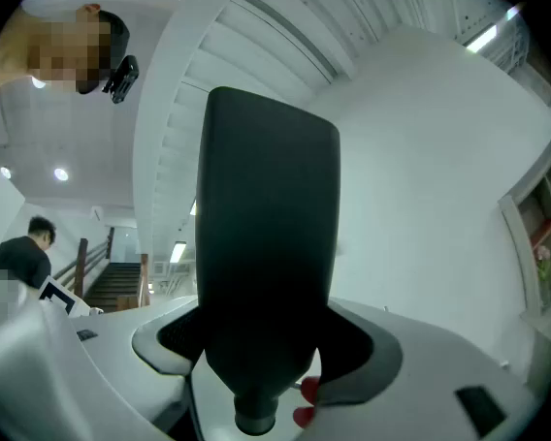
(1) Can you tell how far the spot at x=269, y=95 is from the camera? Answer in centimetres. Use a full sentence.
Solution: From the viewpoint of this photo, the spot at x=269, y=95 is 110.9 centimetres away.
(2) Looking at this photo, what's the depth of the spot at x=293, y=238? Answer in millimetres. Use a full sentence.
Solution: The depth of the spot at x=293, y=238 is 73 millimetres.
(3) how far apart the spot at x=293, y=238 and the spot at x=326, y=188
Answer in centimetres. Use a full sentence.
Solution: The real-world distance between the spot at x=293, y=238 and the spot at x=326, y=188 is approximately 3.2 centimetres.
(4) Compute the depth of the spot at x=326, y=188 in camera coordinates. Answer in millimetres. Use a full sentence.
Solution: The spot at x=326, y=188 lies at roughly 76 millimetres from the camera.
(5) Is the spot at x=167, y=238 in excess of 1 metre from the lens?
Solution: Yes
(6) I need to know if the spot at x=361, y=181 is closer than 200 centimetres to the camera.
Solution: Yes
